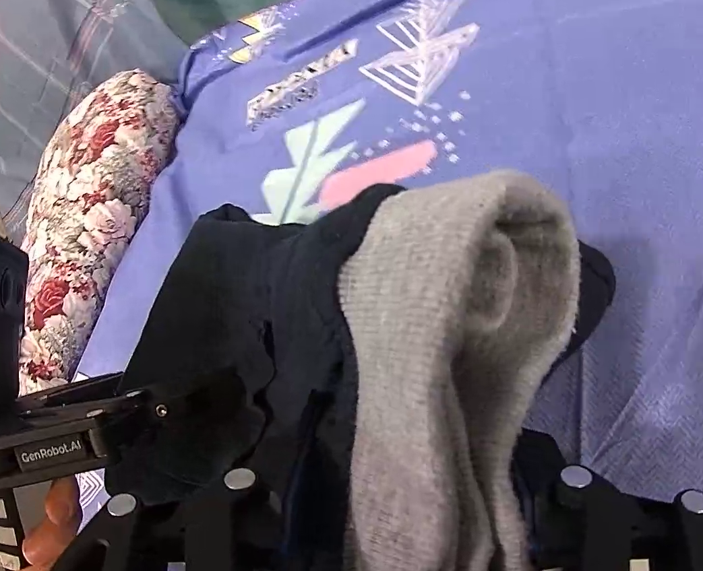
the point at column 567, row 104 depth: 19.1 centimeters
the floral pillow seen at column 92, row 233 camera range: 55.2 centimeters
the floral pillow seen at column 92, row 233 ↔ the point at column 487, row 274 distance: 64.3 centimeters
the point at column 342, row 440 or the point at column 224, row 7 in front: the point at column 342, row 440
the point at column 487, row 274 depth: 8.7 centimeters
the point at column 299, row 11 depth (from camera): 52.4 centimeters
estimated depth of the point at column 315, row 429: 10.2 centimeters
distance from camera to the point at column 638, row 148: 15.2 centimeters
